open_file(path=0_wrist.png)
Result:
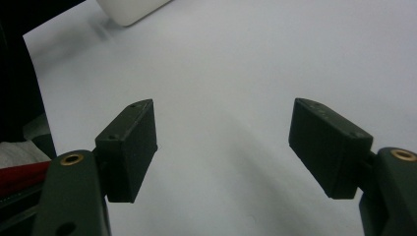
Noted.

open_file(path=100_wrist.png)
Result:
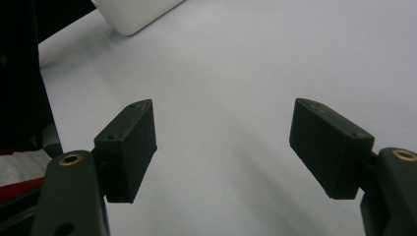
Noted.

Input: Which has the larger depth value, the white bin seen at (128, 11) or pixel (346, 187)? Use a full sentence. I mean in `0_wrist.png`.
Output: Of the white bin seen at (128, 11) and pixel (346, 187), the camera is farther from the white bin seen at (128, 11).
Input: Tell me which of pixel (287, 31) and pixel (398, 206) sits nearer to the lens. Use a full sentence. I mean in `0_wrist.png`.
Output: Comparing how far pixel (287, 31) and pixel (398, 206) are from the camera, the nearer is pixel (398, 206).
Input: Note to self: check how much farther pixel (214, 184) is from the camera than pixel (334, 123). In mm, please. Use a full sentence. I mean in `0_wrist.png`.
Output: Taking pixel (334, 123) as the reference, pixel (214, 184) is farther away by 74 millimeters.
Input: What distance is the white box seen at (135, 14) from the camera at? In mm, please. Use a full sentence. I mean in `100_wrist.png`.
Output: The white box seen at (135, 14) is at a depth of 331 millimeters.
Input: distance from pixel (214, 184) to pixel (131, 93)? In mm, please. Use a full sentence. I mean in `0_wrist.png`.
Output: The segment joining pixel (214, 184) and pixel (131, 93) has a length of 145 millimeters.
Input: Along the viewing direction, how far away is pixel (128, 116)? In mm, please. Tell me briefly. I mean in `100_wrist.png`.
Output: Pixel (128, 116) is at a depth of 88 millimeters.
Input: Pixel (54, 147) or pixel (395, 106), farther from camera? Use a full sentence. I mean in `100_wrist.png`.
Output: Between pixel (54, 147) and pixel (395, 106), the more distant from the lens is pixel (54, 147).
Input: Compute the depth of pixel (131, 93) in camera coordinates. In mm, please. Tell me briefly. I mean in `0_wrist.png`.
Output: The z-distance from the camera to pixel (131, 93) is 238 millimeters.
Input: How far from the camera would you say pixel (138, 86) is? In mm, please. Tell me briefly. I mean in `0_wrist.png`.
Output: The camera's distance to pixel (138, 86) comes out to 244 millimeters.
